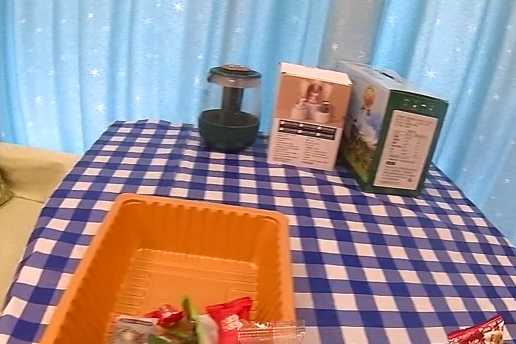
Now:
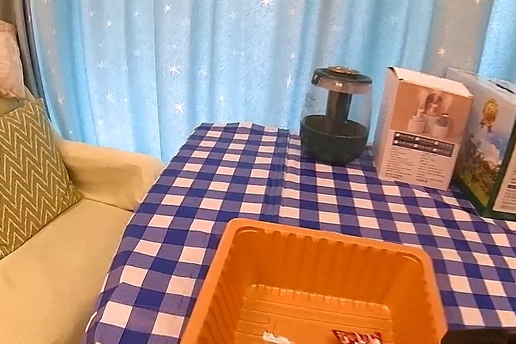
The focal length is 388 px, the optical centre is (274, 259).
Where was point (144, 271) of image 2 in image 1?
[53, 242]
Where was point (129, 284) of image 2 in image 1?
[41, 252]
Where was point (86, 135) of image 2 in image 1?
[17, 137]
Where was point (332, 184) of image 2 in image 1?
[222, 168]
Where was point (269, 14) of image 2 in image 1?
[180, 19]
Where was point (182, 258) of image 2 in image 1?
[85, 231]
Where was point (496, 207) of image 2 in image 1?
[376, 183]
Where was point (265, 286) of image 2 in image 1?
[150, 250]
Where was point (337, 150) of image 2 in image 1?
[229, 139]
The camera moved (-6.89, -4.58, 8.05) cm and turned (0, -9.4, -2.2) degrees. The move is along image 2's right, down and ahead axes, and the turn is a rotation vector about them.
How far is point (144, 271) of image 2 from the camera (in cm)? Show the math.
In image 1: (53, 242)
Lens distortion: too large to triangulate
Estimated depth ≈ 41.6 cm
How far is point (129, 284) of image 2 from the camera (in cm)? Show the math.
In image 1: (41, 252)
Lens distortion: too large to triangulate
Estimated depth ≈ 39.7 cm
